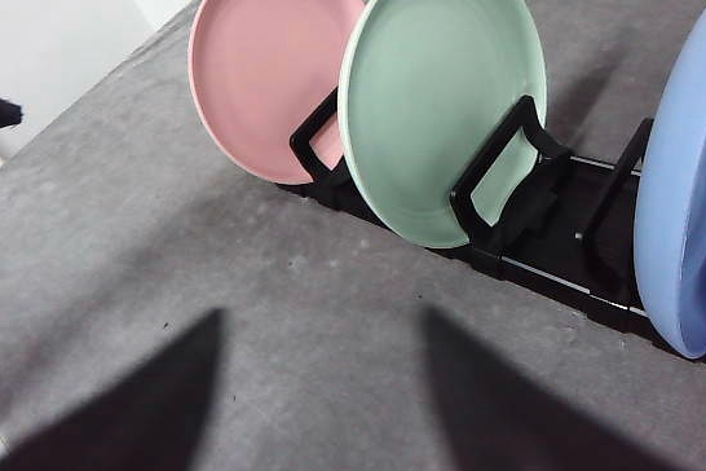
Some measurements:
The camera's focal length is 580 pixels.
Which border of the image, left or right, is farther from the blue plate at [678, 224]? Left.
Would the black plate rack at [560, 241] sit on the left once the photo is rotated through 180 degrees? Yes.
